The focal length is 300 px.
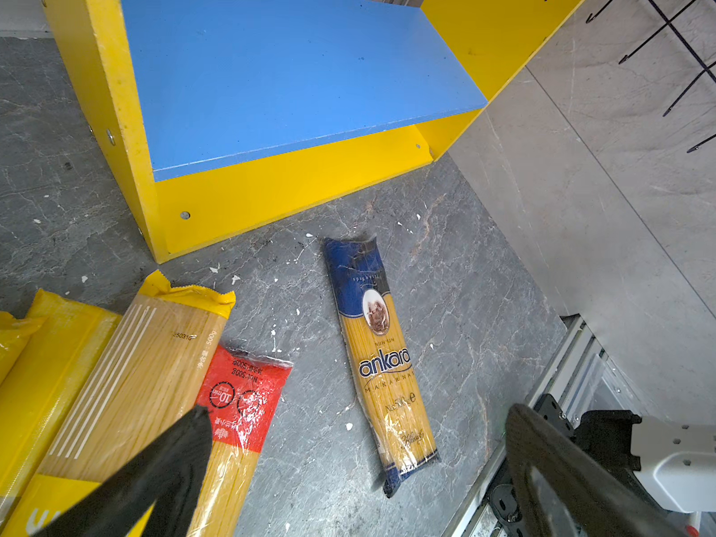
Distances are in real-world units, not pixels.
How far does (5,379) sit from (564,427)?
641 millimetres

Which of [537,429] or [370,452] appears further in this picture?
[370,452]

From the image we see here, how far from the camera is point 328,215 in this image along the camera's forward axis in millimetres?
438

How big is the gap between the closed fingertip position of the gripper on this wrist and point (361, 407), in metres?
0.28

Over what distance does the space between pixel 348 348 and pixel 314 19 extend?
14.73 inches

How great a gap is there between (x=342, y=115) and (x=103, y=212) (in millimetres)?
267

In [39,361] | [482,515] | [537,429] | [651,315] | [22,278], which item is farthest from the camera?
[651,315]

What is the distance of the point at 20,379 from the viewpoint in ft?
0.75

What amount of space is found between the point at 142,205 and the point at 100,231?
12.6 centimetres

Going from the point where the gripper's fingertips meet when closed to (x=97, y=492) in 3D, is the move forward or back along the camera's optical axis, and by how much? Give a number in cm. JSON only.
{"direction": "back", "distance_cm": 3.1}

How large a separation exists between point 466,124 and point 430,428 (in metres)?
0.46

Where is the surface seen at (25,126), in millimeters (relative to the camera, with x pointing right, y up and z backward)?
(-347, 139, -311)

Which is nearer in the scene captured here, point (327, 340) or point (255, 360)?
point (255, 360)

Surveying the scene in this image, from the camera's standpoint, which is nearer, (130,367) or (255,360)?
(130,367)

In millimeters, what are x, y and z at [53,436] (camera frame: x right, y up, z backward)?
(-223, -114, -228)

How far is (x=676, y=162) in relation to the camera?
0.43 m

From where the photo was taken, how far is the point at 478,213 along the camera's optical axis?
0.60m

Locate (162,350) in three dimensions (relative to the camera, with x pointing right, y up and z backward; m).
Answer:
(-0.168, -0.065, -0.263)

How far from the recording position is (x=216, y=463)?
0.857ft

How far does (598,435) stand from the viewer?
34.7 cm

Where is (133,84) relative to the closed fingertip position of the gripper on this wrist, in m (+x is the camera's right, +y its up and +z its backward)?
(-0.114, 0.134, -0.053)

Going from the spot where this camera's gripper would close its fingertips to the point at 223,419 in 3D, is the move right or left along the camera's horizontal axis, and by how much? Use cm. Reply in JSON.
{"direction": "left", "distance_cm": 11.9}

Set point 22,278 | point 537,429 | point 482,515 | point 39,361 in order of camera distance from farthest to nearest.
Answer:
1. point 482,515
2. point 22,278
3. point 39,361
4. point 537,429

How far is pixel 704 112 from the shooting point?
1.299 feet

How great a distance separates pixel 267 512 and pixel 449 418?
0.24m

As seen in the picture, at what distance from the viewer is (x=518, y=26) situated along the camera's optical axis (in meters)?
0.41

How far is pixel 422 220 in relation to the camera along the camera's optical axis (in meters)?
0.52
